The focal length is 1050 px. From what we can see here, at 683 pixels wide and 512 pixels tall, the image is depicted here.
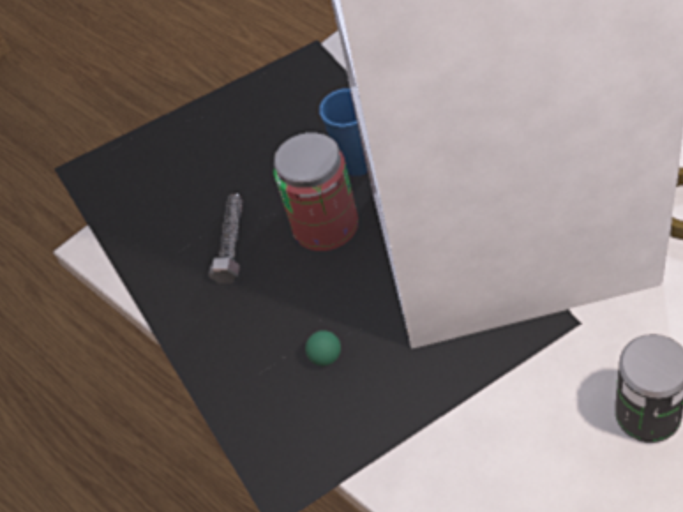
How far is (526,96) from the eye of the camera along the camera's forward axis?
930mm

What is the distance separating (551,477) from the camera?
110.4 centimetres

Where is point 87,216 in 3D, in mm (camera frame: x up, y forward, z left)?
(54, 1430, 328)

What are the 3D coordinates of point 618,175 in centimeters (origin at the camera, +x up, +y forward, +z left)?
(8.1, 104.2, -28.2)

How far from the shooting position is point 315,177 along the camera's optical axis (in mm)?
1225

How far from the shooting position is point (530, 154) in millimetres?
993

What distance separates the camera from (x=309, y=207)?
49.50 inches

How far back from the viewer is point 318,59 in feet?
5.069

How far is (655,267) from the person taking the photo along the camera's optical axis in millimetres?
1186

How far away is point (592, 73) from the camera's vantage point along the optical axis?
3.018ft

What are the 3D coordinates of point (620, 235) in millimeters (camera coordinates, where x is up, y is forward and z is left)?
(21, 1124, -305)

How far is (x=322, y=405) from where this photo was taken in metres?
1.203
